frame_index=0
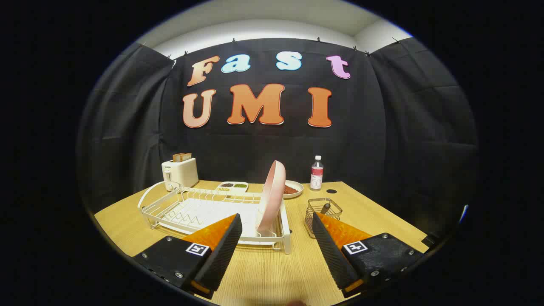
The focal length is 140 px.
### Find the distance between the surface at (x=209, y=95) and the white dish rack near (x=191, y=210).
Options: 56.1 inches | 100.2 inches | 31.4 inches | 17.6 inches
31.4 inches

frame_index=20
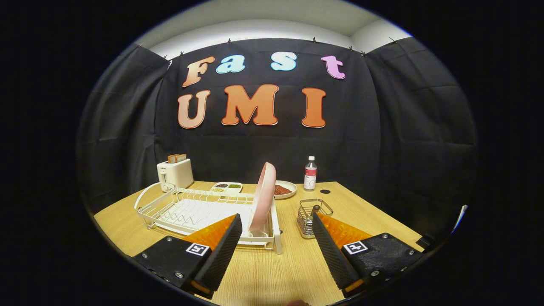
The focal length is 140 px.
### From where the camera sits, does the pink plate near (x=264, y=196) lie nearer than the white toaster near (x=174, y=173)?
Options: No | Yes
Yes

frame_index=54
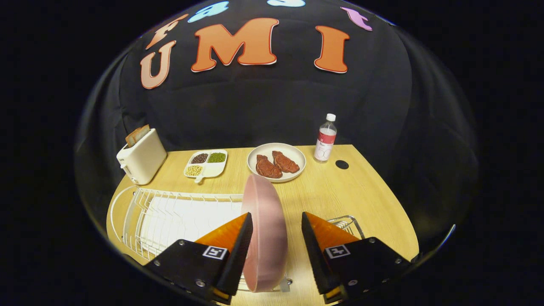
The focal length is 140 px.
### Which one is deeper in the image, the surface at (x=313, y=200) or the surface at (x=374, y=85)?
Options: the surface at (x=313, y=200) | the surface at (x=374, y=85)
the surface at (x=374, y=85)

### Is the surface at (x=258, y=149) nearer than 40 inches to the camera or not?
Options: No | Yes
Yes

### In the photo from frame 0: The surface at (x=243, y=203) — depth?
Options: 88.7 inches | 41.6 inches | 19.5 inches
19.5 inches

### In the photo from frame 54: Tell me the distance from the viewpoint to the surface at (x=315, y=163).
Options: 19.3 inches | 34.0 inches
19.3 inches

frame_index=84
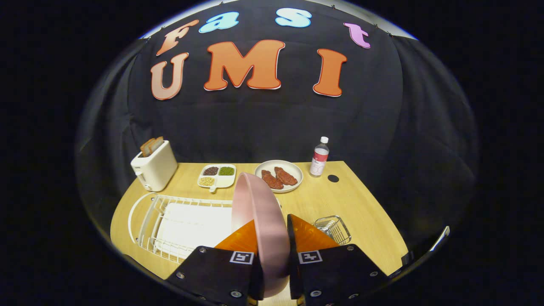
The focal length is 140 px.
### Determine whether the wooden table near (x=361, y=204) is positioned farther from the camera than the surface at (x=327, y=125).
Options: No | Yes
No

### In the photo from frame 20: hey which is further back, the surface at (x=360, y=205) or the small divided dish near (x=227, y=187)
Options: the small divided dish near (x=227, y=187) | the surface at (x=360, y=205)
the small divided dish near (x=227, y=187)

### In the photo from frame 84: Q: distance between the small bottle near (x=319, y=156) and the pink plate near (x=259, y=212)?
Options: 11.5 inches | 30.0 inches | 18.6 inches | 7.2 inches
18.6 inches

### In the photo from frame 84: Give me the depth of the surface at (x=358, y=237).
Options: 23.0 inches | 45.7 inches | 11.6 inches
11.6 inches

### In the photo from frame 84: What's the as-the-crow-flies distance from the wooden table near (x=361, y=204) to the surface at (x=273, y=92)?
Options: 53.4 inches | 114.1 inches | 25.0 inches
25.0 inches

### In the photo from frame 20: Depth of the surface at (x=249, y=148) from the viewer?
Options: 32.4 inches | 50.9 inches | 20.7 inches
32.4 inches

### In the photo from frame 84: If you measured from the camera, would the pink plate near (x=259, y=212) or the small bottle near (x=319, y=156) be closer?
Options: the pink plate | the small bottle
the pink plate

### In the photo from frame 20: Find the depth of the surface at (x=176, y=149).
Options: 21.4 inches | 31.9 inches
31.9 inches

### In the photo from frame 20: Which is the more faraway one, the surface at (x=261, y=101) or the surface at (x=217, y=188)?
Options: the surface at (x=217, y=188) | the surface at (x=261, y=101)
the surface at (x=261, y=101)

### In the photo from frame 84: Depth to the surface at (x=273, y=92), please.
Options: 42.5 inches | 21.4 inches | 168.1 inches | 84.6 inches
21.4 inches

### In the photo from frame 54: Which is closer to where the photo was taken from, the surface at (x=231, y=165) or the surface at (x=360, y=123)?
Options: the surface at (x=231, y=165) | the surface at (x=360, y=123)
the surface at (x=231, y=165)

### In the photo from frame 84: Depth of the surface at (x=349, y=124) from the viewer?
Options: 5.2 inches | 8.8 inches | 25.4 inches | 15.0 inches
25.4 inches

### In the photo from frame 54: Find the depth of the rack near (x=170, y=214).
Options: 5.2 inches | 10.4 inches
10.4 inches

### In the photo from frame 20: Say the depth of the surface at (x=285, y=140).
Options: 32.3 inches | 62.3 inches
32.3 inches

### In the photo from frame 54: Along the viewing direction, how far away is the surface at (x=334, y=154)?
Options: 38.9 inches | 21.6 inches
21.6 inches

